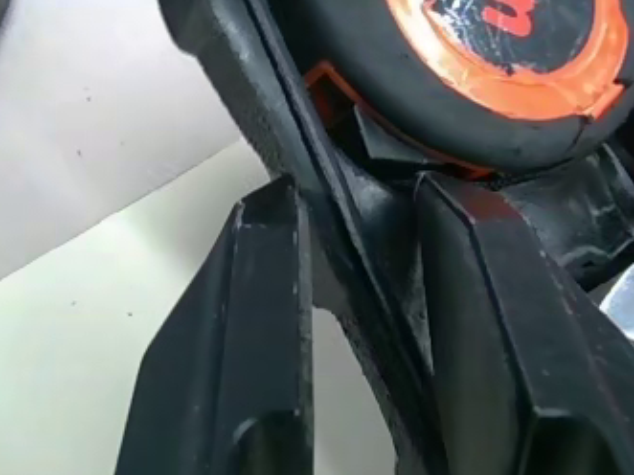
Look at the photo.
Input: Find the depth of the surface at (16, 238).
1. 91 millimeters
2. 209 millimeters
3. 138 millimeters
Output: 2
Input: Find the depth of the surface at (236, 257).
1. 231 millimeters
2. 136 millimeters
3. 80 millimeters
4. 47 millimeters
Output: 3
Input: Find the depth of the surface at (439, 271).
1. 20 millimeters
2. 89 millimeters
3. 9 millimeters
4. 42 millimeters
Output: 2
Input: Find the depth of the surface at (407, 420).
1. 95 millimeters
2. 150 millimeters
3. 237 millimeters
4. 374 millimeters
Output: 1
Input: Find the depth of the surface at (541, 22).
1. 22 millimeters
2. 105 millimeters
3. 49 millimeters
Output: 2
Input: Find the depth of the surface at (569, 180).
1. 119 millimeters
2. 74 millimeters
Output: 1
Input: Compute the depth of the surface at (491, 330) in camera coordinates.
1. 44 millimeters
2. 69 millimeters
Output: 2
